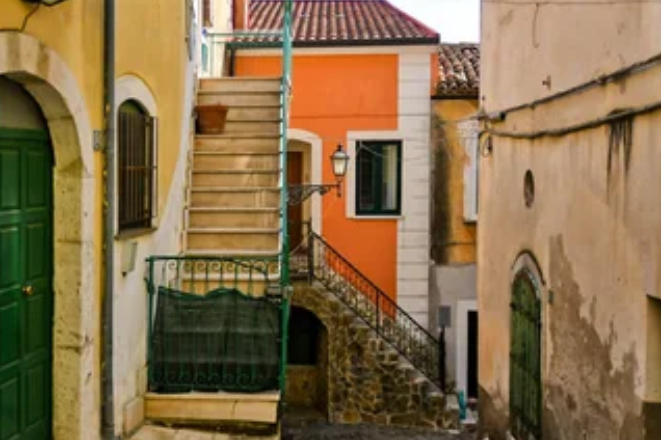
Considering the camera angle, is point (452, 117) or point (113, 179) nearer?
point (113, 179)

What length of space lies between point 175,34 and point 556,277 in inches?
190

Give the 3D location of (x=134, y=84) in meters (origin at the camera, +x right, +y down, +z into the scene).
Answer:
(-1.75, -1.21, 7.47)

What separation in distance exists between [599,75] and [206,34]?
23.0ft

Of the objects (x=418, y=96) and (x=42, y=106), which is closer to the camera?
(x=42, y=106)

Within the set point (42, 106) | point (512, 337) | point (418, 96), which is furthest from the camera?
point (418, 96)

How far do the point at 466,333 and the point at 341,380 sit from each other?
3.95 meters

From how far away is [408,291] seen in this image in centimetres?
1829

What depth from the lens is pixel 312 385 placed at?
17.5 metres

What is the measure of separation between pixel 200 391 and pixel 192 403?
0.82 feet

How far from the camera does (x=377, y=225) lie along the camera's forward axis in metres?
18.2

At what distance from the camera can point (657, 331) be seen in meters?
7.12

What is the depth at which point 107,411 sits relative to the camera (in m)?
6.57

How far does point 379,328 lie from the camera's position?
50.6 feet

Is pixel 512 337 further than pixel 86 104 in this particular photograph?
Yes

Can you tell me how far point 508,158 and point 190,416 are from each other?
5.97 meters

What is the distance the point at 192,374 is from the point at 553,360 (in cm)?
388

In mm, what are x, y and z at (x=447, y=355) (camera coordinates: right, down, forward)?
(2374, 2802, 18307)

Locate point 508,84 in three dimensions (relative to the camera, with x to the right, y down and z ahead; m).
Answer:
(2.28, -1.78, 11.53)

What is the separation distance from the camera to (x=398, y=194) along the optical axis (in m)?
18.2

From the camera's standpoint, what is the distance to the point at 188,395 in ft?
25.1

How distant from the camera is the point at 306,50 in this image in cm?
1812

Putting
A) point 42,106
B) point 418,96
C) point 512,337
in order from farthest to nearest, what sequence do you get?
point 418,96 → point 512,337 → point 42,106
